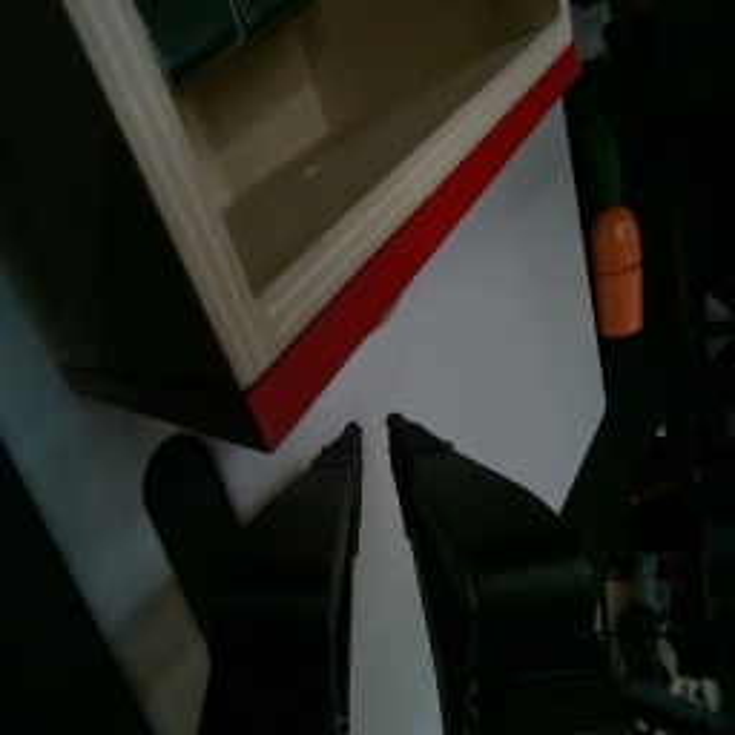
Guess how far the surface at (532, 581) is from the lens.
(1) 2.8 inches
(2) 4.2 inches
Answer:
1
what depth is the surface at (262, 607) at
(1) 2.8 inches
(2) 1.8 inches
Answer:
1
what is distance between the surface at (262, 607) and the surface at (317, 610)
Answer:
0.3 inches
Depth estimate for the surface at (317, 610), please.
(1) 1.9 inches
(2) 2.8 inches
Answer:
2
